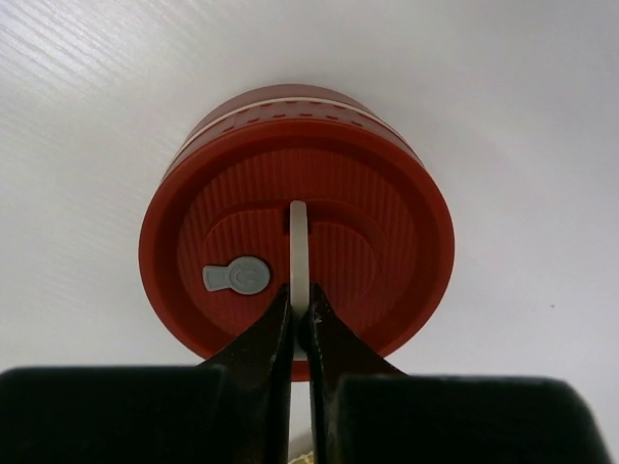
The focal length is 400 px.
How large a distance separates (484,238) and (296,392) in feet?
0.540

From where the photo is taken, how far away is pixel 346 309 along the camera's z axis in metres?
0.157

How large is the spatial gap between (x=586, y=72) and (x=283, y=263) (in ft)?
0.541

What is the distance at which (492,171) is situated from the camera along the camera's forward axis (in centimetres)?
20.4

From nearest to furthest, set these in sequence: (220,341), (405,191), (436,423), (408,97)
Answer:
1. (436,423)
2. (405,191)
3. (220,341)
4. (408,97)

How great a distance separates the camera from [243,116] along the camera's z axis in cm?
13.1

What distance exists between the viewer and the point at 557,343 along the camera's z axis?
281mm

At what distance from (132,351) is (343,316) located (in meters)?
0.154

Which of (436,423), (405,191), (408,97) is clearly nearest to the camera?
(436,423)

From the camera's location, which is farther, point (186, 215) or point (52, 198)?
point (52, 198)

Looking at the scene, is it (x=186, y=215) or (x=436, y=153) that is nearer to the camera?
(x=186, y=215)

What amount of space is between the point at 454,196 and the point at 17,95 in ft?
0.672

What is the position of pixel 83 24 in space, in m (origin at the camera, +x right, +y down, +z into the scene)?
(-0.087, -0.080, 0.154)

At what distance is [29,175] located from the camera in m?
0.182

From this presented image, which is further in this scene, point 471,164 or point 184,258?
point 471,164

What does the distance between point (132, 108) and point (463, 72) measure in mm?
145

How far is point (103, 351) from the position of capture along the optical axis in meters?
0.241

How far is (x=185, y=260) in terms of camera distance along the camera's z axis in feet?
0.483

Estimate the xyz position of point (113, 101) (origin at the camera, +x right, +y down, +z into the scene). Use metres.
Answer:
(-0.083, -0.055, 0.169)

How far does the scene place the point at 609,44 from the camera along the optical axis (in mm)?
177

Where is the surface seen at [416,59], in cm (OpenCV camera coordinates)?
(4.6, -7.4, 17.2)

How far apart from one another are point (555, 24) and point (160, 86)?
17.0cm

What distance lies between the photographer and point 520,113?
18.9 cm
